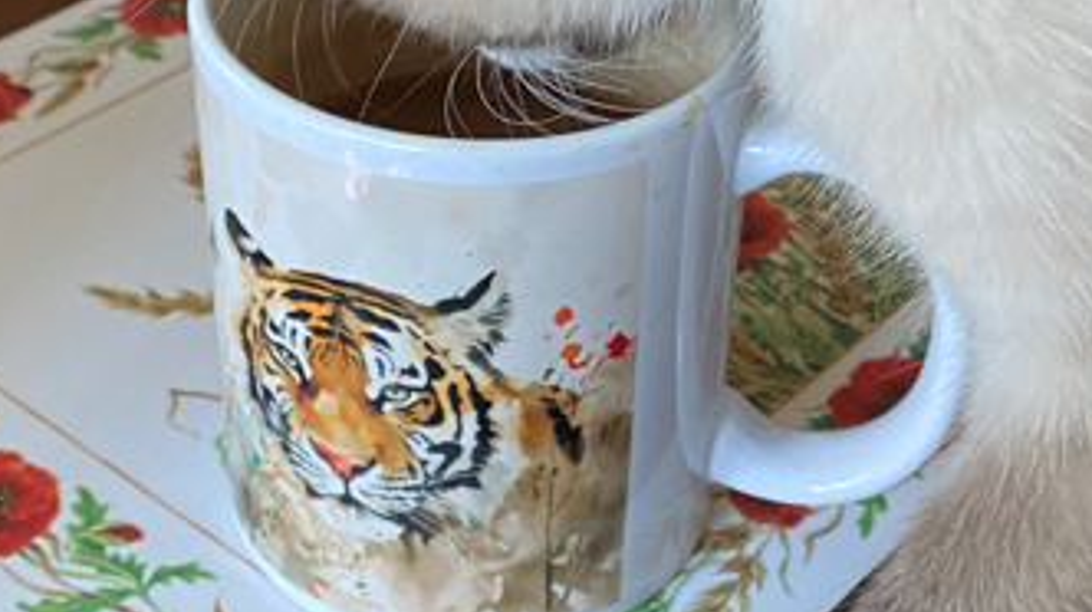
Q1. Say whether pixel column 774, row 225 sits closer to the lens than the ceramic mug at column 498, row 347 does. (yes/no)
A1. No.

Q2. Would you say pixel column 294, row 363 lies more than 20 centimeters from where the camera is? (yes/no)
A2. Yes.

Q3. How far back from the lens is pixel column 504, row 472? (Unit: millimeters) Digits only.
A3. 431

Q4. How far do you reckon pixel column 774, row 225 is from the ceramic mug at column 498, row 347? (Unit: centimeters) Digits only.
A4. 13.0

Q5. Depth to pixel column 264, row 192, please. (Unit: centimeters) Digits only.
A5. 41.8

